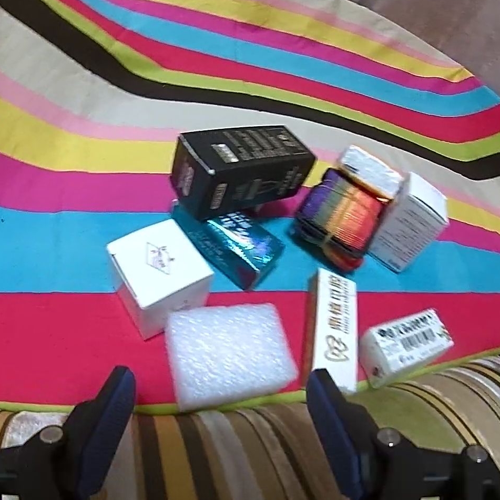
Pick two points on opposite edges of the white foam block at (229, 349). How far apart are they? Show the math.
Real size ≈ 5.0 cm
Edges: (222, 306), (239, 400)
Size in pixels = √((239 − 222)² + (400 − 306)²) = 96 px
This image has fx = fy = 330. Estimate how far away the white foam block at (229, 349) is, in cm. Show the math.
Distance = focal length × real size / size in pixels = 330 × 5.0 / 96 = 17.2 cm
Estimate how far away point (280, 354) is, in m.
0.163
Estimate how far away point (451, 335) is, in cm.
24.9
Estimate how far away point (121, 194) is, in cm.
24.0
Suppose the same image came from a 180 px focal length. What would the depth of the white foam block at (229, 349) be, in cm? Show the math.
Distance = focal length × real size / size in pixels = 180 × 5.0 / 96 = 9.4 cm
